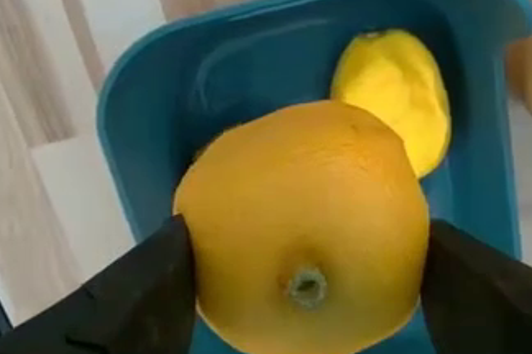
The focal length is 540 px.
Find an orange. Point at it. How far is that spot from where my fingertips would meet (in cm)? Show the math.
Where the fingertips would meet: at (309, 244), depth ≈ 10.9 cm
Orange: at (299, 235), depth ≈ 9.0 cm
Ahead = object depth − fingertip depth = 9.0 − 10.9 = -1.9 cm
Right of the fingertips ≈ -0.3 cm
Down from the fingertips ≈ -0.5 cm
Straight-line distance = √(ahead² + right² + down²) = √((-1.9)² + (-0.3)² + (-0.5)²) = 2.0 cm
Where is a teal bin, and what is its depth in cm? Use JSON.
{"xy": [217, 68], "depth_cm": 24.5}
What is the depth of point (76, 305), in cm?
6.9
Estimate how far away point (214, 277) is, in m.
0.094
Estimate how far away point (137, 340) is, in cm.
6.8
